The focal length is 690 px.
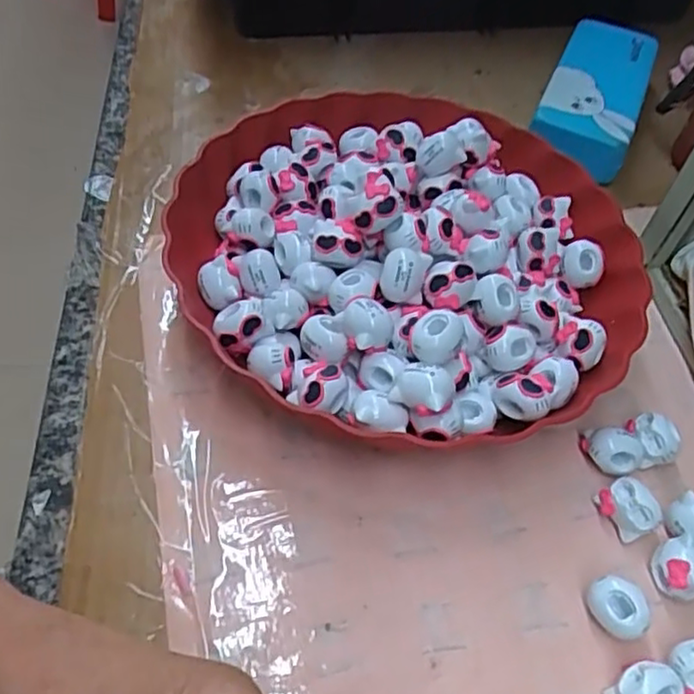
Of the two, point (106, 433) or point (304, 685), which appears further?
point (106, 433)

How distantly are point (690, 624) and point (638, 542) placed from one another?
0.126ft

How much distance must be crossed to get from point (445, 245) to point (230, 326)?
0.12m

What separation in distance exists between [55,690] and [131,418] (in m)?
0.14

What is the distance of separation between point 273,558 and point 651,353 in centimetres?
24.6

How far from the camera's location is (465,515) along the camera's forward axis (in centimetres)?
31.8

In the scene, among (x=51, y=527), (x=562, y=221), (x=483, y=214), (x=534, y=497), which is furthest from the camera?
(x=562, y=221)

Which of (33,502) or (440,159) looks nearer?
(33,502)

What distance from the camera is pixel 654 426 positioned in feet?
1.11

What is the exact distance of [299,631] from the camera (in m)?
0.28

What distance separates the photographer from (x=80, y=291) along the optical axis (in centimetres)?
38.2

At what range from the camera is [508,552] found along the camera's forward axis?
31.0 centimetres

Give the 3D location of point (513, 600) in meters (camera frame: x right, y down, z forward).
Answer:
(0.071, 0.109, 0.296)

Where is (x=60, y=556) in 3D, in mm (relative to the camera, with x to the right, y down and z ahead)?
(-122, 89, 292)

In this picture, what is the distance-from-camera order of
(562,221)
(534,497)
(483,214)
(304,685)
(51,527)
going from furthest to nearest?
(562,221) → (483,214) → (534,497) → (51,527) → (304,685)

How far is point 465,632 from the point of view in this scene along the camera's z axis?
0.28 m

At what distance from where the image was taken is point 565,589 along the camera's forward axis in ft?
0.99

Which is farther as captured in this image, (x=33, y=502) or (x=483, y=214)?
(x=483, y=214)

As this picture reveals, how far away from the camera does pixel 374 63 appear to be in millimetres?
579

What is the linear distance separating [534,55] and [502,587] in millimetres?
459

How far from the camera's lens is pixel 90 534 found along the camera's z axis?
294 mm

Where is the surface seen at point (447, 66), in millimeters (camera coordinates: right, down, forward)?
(85, -237, 580)

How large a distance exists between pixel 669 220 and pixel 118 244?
324 millimetres
